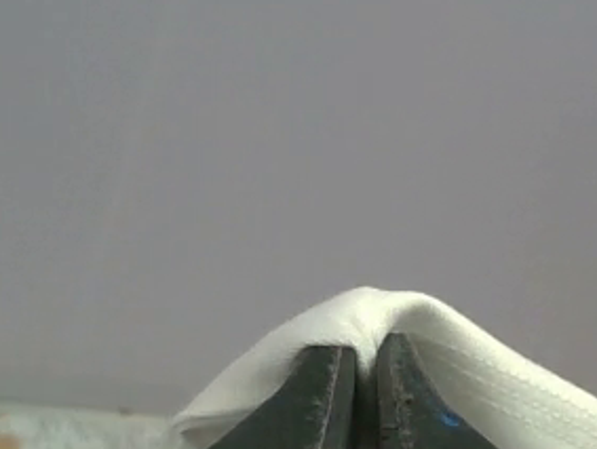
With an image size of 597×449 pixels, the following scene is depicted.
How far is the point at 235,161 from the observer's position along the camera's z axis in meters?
0.634

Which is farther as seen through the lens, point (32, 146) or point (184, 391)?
point (184, 391)

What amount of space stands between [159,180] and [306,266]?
15.4 cm

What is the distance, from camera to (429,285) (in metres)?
0.752

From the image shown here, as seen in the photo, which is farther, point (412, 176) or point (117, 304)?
point (117, 304)

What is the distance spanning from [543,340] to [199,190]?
0.401 metres

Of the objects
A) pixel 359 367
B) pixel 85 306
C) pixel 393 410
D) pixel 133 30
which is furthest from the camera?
pixel 85 306

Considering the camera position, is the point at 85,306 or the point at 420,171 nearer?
the point at 420,171

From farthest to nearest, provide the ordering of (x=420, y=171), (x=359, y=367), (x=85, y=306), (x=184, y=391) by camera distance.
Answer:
1. (x=184, y=391)
2. (x=85, y=306)
3. (x=420, y=171)
4. (x=359, y=367)

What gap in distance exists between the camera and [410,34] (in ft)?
1.895

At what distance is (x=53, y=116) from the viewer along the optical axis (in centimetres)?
59.1

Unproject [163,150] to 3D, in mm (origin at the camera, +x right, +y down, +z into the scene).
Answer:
(-98, -54, 621)

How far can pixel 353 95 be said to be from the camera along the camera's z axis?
23.89 inches

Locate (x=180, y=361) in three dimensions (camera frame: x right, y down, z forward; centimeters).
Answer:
(-10.9, 12.8, 77.9)

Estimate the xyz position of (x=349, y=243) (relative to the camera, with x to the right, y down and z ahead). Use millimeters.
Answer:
(44, 16, 706)

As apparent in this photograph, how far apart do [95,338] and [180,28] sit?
0.313 metres

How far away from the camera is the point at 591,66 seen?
61.3 cm

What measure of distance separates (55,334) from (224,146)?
9.60 inches

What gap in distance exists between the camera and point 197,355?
77.5 cm

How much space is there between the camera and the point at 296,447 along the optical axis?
91 millimetres

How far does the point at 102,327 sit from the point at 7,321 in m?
0.077

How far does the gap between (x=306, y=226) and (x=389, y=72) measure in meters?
0.154

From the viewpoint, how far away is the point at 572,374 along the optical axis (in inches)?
34.64
